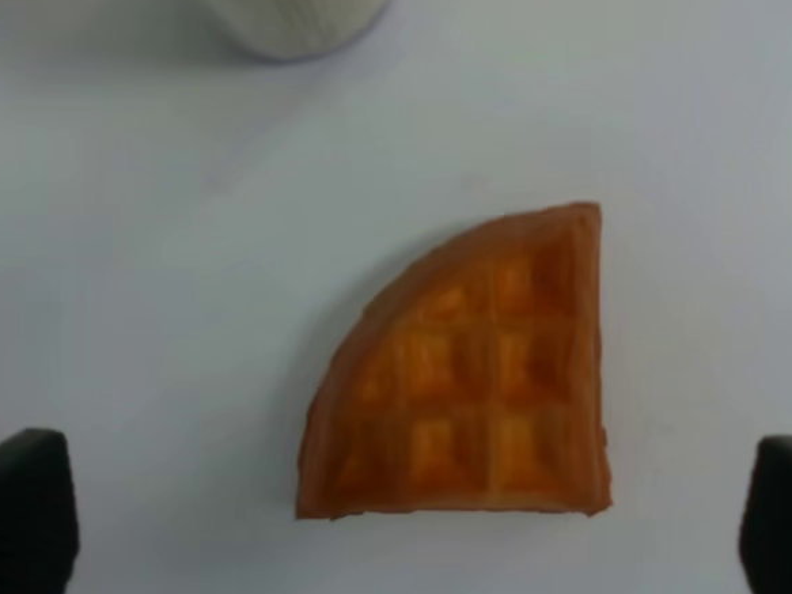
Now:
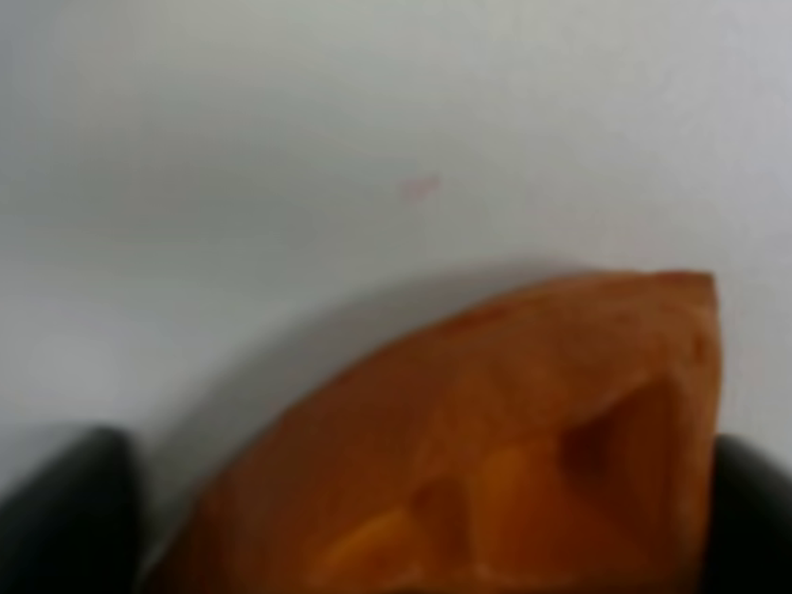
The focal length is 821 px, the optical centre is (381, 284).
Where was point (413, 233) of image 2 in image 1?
[465, 206]
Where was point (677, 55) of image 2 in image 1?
[572, 133]
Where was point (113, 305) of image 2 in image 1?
[338, 236]
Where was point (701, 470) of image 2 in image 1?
on the gripper
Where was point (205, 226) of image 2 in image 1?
[378, 203]
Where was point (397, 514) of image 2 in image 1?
[458, 297]
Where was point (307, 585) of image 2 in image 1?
[426, 316]
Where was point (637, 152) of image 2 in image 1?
[558, 172]
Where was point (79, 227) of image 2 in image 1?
[327, 203]
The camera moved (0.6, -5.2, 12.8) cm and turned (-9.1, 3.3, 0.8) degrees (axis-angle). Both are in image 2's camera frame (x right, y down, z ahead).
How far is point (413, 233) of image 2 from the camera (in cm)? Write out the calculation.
Same point in image 1: (465, 206)
Lens distortion: small
Without the rotation = (465, 206) rotated by (9.1, -3.3, -0.8) degrees = (417, 71)
Shift in y = 71 - 233 = -162 px
Pixels from centre = 71 - 284 = -213 px
Depth = (focal length · move down - pixels from centre · move ahead) / shift = (821 · (-5.2) - (-213) · 12.8) / (-162) = (-4269.2 - (-2726.4)) / (-162) = -1542.8 / (-162) = 9.5 cm
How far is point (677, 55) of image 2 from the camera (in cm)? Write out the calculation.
Same point in image 1: (572, 133)
Lens distortion: small
Without the rotation = (572, 133) rotated by (9.1, -3.3, -0.8) degrees = (527, -7)
Shift in x = 527 - 677 = -150 px
Pixels from centre = 527 - 381 = 146 px
Depth = (focal length · move right - pixels from centre · move ahead) / shift = (821 · 0.6 - 146 · 12.8) / (-150) = (492.6 - 1868.8) / (-150) = -1376.2 / (-150) = 9.2 cm
